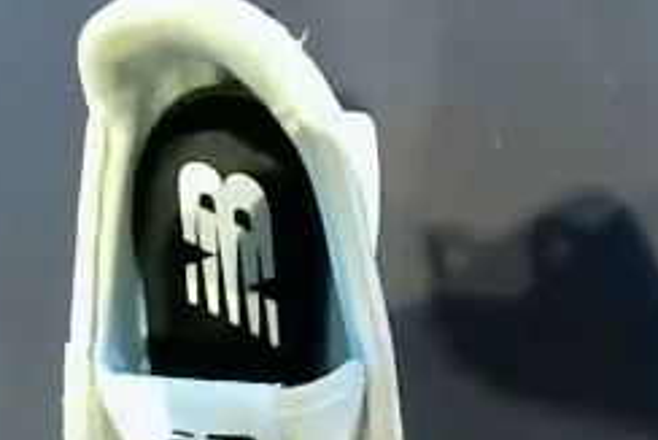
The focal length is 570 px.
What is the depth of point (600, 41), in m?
0.205
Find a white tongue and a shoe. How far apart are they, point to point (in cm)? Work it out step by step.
White tongue: pixel (184, 430), depth ≈ 12.5 cm
Shoe: pixel (233, 327), depth ≈ 17.5 cm
Difference in the image plane ≈ 1.9 cm
Depth difference = 17.5 − 12.5 = 5.0 cm
Straight-line distance = √(difference in the image plane² + depth difference²) = √(1.9² + 5.0²) = 5.3 cm
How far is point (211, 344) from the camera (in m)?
0.174
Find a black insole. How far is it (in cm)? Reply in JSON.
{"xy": [233, 255], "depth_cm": 17.7}
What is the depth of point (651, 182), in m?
0.199
